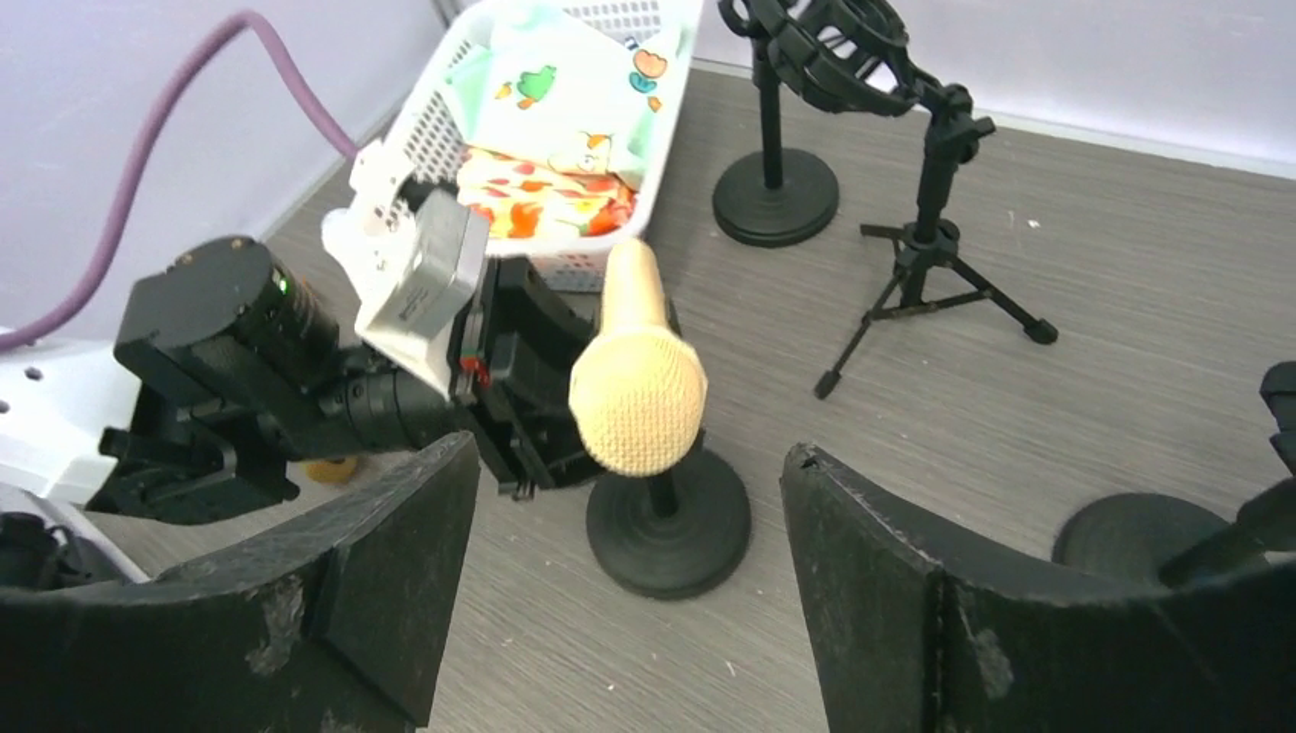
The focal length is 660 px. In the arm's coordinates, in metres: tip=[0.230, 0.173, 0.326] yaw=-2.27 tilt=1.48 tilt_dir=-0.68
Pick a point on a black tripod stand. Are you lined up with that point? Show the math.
Black tripod stand: pixel (925, 240)
Going straight down, the gripper lands at: (739, 687)
Gap right in the image ≈ 0.152 m
Gap up in the image ≈ 0.247 m
Image right, in the arm's axes = (cos(yaw), sin(yaw)) = (cos(-2.27), sin(-2.27)) = (-0.644, -0.765)
Image up, in the arm's axes = (-sin(yaw), cos(yaw)) = (0.765, -0.644)
Move = gap right × image right + gap up × image up = 0.152 × (-0.644, -0.765) + 0.247 × (0.765, -0.644) = (0.091, -0.275) m
Goal = tip + move = (0.230, 0.173) + (0.091, -0.275) = (0.321, -0.102) m
Distance to move = √(0.091² + (-0.275)²) = 0.290 m
Lined up (within 0.02 m)? 0.290 ≥ 0.02, so no
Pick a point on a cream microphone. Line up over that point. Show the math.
Cream microphone: pixel (636, 396)
Going straight down, the gripper lands at: (739, 687)
Gap right in the image ≈ -0.008 m
Gap up in the image ≈ 0.045 m
Image right, in the arm's axes = (cos(yaw), sin(yaw)) = (cos(-2.27), sin(-2.27)) = (-0.644, -0.765)
Image up, in the arm's axes = (-sin(yaw), cos(yaw)) = (0.765, -0.644)
Move = gap right × image right + gap up × image up = -0.008 × (-0.644, -0.765) + 0.045 × (0.765, -0.644) = (0.040, -0.023) m
Goal = tip + move = (0.230, 0.173) + (0.040, -0.023) = (0.270, 0.150) m
Distance to move = √(0.040² + (-0.023)²) = 0.046 m
Lined up before the move (within 0.02 m)? 0.046 ≥ 0.02, so no
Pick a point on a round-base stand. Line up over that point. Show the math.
Round-base stand: pixel (668, 556)
Going straight down, the gripper lands at: (739, 687)
Gap right in the image ≈ -0.039 m
Gap up in the image ≈ 0.077 m
Image right, in the arm's axes = (cos(yaw), sin(yaw)) = (cos(-2.27), sin(-2.27)) = (-0.644, -0.765)
Image up, in the arm's axes = (-sin(yaw), cos(yaw)) = (0.765, -0.644)
Move = gap right × image right + gap up × image up = -0.039 × (-0.644, -0.765) + 0.077 × (0.765, -0.644) = (0.084, -0.020) m
Goal = tip + move = (0.230, 0.173) + (0.084, -0.020) = (0.314, 0.153) m
Distance to move = √(0.084² + (-0.020)²) = 0.086 m
Lined up before the move (within 0.02 m)? 0.086 ≥ 0.02, so no
